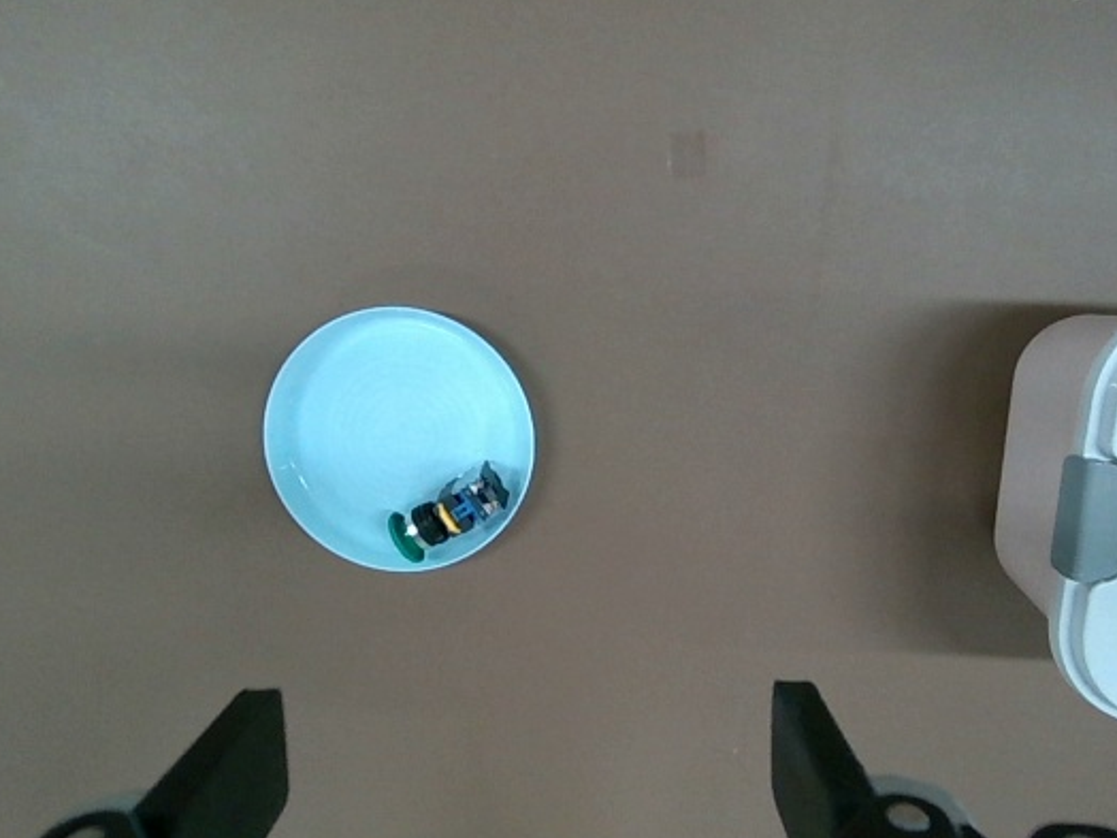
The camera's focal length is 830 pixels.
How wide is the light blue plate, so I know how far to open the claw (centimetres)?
The true width of the light blue plate is 18.3 cm.
